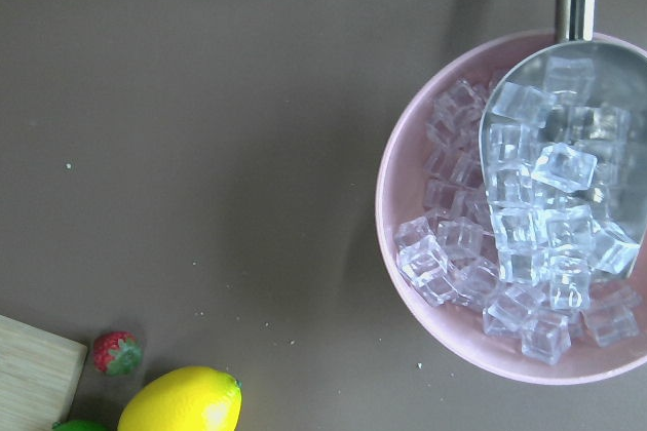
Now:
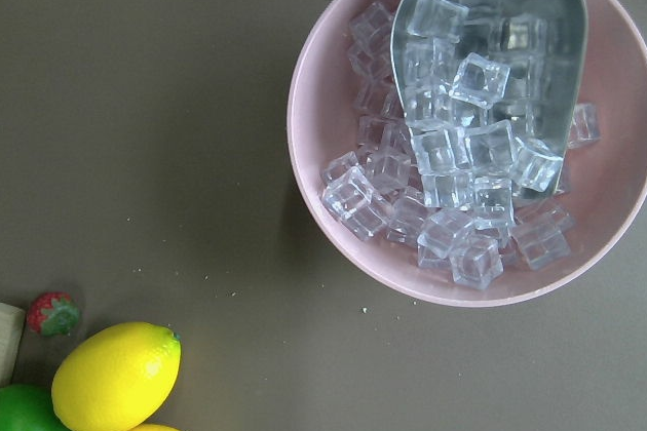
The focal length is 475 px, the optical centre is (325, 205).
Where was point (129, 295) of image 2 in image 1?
[190, 337]
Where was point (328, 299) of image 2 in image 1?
[384, 352]
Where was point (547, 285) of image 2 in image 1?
[620, 368]
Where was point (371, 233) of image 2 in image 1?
[441, 300]
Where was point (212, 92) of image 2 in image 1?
[282, 145]
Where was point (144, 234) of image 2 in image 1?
[208, 278]
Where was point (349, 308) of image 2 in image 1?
[405, 362]
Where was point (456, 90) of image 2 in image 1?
[538, 173]
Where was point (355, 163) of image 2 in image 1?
[428, 229]
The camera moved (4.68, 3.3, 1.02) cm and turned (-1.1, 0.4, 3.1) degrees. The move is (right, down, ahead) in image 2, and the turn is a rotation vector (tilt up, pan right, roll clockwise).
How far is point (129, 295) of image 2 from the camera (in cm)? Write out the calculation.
In image 1: (190, 337)
Lens distortion: small
Corrected for the turn = (190, 337) rotated by (1.1, -0.4, -3.1) degrees = (194, 335)
Disparity in x = 194 - 129 = 65 px
Pixels from centre = 194 - 325 = -131 px
Depth = (focal length × move right - pixels from centre × move ahead) / disparity = (475 × 4.68 - (-131) × 1.02) / 65 = (2223 - (-133.62)) / 65 = 2356.62 / 65 = 36.3 cm
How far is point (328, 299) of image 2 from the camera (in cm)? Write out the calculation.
In image 1: (384, 352)
Lens distortion: small
Corrected for the turn = (384, 352) rotated by (1.1, -0.4, -3.1) degrees = (388, 339)
Disparity in x = 388 - 328 = 60 px
Pixels from centre = 388 - 325 = 63 px
Depth = (focal length × move right - pixels from centre × move ahead) / disparity = (475 × 4.68 - 63 × 1.02) / 60 = (2223 - 64.26) / 60 = 2158.74 / 60 = 36.0 cm
